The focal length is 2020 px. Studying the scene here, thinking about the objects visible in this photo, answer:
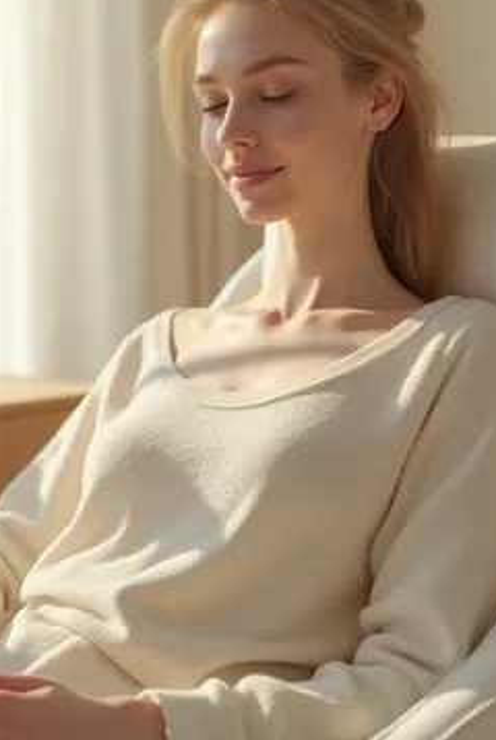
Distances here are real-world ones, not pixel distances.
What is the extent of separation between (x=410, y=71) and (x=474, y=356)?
0.32 metres

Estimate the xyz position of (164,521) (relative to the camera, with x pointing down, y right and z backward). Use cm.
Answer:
(14, -7, -182)

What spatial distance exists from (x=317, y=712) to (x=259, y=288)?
27.0 inches

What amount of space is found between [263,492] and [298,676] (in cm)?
16

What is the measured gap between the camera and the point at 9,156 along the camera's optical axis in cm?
336

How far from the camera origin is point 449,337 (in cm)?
176

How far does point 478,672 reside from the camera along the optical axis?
5.25ft

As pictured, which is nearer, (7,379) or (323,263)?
(323,263)

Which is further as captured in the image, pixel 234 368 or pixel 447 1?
pixel 447 1

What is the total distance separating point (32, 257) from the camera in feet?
11.1

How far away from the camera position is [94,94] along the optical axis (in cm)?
345

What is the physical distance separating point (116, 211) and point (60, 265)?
0.14 m

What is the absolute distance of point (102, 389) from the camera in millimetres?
2011

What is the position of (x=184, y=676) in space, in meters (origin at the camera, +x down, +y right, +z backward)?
(0.26, -0.05, -1.74)

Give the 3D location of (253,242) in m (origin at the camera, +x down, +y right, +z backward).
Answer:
(-0.23, 0.01, -3.73)

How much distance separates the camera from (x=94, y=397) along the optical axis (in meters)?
2.03

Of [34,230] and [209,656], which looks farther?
[34,230]

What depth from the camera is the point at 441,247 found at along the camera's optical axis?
6.34 feet

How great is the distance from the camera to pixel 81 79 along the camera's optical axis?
3.44m

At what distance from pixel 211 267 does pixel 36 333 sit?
0.41m

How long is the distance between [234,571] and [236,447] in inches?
4.5
